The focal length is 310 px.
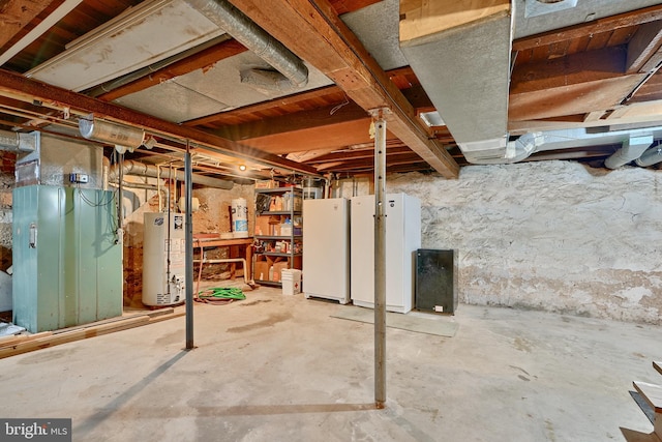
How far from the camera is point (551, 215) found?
4.34 metres

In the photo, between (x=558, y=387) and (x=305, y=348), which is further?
(x=305, y=348)

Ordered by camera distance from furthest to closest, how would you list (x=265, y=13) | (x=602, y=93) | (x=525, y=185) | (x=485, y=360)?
(x=525, y=185) > (x=485, y=360) > (x=602, y=93) > (x=265, y=13)

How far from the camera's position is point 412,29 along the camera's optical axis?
4.13 ft

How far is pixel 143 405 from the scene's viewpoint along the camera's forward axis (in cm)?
205

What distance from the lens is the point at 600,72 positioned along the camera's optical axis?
1.85m

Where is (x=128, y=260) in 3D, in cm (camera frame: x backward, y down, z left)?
(-484, 62, 320)

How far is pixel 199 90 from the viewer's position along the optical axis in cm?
226

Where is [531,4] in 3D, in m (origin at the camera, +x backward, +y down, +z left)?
(-1.24, -0.88, -0.81)

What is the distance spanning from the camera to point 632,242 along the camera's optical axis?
3951 millimetres

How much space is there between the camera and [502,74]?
1.54m

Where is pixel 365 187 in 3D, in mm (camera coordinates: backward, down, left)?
(-5711, -619, -648)

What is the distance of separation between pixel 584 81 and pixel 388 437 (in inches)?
96.6

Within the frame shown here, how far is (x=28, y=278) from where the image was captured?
3.23 m

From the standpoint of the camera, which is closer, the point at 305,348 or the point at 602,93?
the point at 602,93

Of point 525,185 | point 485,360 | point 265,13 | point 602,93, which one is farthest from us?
point 525,185

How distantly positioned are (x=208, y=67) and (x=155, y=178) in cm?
402

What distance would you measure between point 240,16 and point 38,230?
3.41m

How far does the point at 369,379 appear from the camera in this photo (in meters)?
2.42

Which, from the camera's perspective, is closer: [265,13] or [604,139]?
[265,13]

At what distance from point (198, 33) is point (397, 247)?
3.33 meters

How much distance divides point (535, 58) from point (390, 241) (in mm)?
2629

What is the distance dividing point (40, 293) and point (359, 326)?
135 inches
